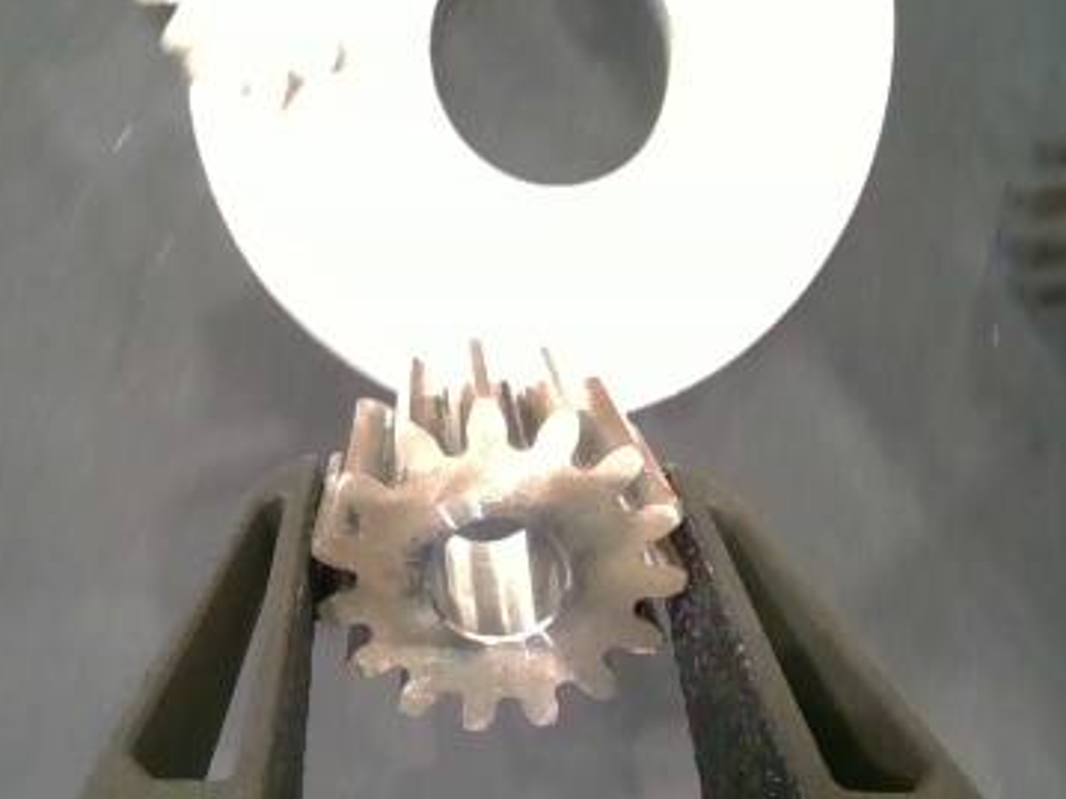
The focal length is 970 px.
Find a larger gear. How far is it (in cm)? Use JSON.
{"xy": [568, 515], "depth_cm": 10.2}
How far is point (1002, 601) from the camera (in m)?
0.24
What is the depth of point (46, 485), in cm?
20.3
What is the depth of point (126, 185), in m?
0.19
